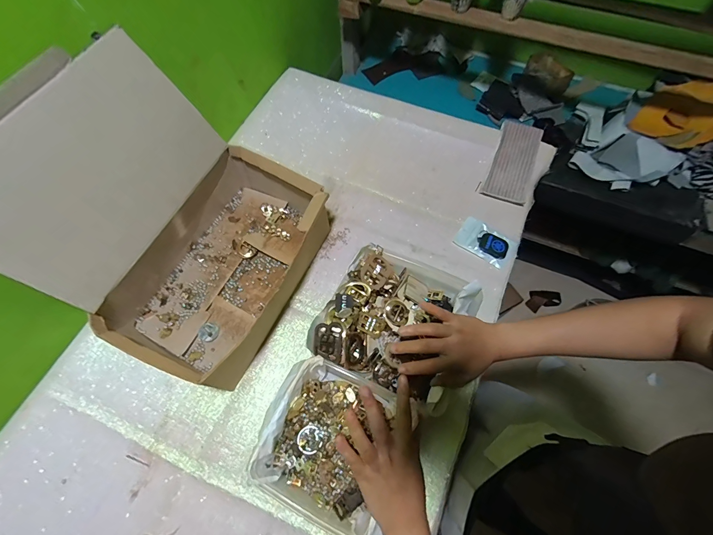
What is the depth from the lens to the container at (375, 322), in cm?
48.4
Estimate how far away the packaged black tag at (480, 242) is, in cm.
59.2
